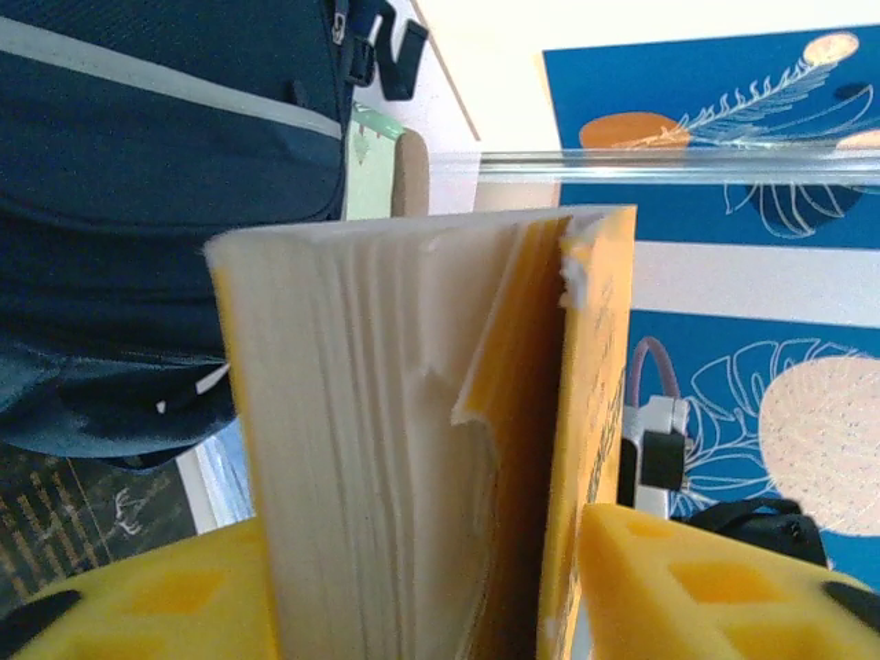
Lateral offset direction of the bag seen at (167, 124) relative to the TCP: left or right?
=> left
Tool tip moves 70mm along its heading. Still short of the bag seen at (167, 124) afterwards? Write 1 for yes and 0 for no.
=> 1
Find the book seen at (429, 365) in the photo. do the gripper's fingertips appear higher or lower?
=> lower
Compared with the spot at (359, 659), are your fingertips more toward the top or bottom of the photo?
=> top
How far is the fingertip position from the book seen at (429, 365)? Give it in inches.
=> 1.9in
